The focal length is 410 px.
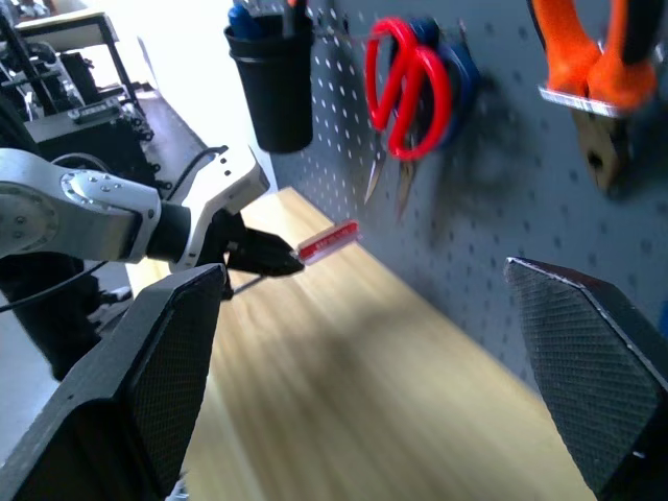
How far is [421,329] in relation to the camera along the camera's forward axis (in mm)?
430

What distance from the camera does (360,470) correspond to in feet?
1.08

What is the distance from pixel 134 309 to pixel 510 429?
13.64 inches

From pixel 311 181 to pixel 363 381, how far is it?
14.05 inches

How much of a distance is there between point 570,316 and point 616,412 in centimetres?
1.8

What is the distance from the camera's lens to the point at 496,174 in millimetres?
294

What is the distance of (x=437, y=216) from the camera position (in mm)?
393

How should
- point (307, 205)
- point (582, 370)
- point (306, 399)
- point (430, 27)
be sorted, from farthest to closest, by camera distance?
point (307, 205) → point (306, 399) → point (430, 27) → point (582, 370)

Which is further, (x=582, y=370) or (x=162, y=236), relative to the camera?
(x=162, y=236)

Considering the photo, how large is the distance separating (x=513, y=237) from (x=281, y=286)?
298 mm

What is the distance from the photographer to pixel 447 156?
0.33 metres

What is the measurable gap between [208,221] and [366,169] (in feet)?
0.71

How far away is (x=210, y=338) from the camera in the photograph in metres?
0.09

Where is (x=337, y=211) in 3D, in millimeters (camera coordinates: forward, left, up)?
(608, -14, 58)

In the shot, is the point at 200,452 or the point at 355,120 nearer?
the point at 200,452

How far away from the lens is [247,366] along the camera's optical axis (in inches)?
17.04

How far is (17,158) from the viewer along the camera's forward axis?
27.3 cm

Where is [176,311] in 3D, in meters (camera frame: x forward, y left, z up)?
(0.073, 0.027, -0.011)

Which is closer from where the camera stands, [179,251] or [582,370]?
[582,370]

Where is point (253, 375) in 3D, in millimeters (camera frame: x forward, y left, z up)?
(423, 77, -128)

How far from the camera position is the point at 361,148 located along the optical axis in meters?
0.46

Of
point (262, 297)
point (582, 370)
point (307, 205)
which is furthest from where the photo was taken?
point (307, 205)

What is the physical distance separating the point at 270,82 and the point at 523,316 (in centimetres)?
34.7
